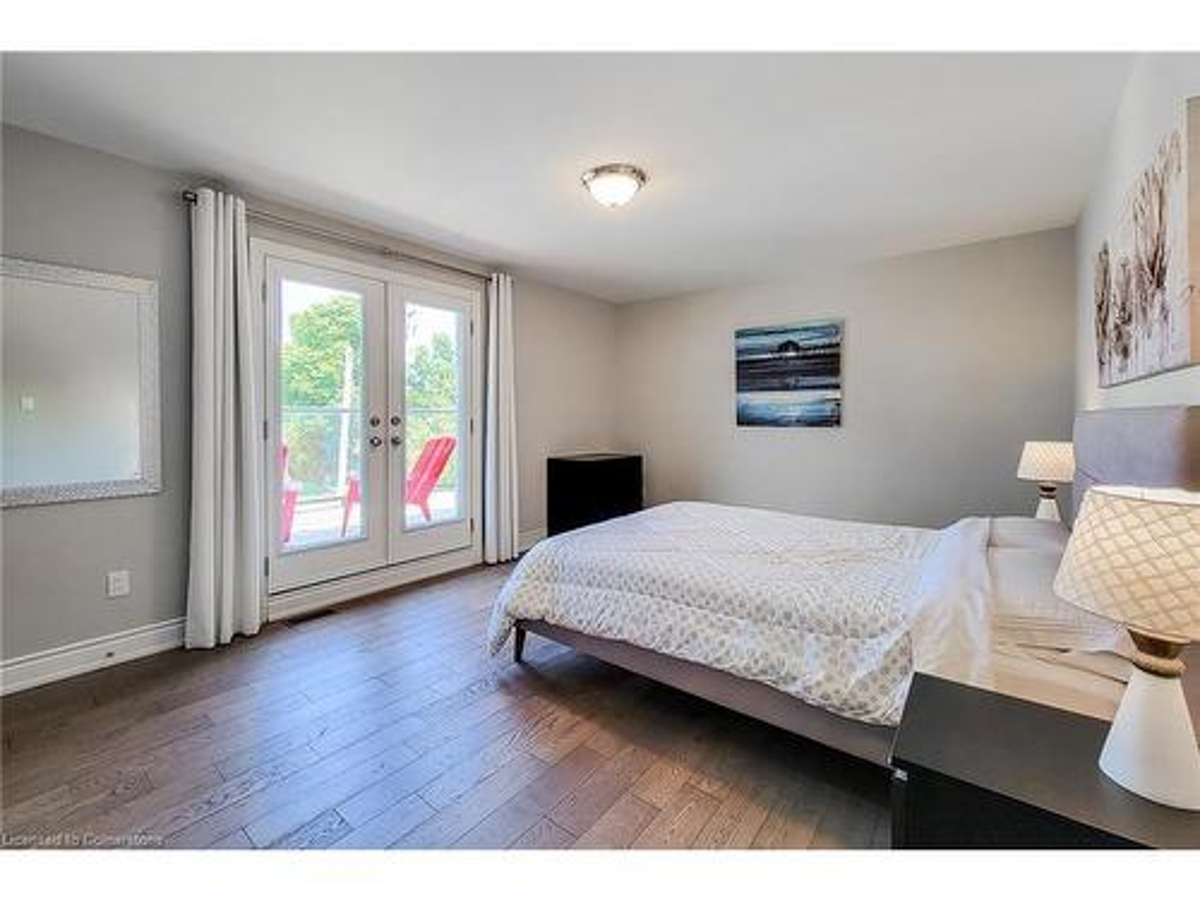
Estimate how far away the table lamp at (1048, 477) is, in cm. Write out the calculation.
Edge pixels: (1045, 441), (1046, 520)
Actual size ~ 39.6 cm
Size in pixels = sqrt((1046 - 1045)**2 + (520 - 441)**2) = 79 px
Focal length ~ 530 px
Depth = focal length * actual size / size in pixels = 530 * 39.6 / 79 = 265.7 cm
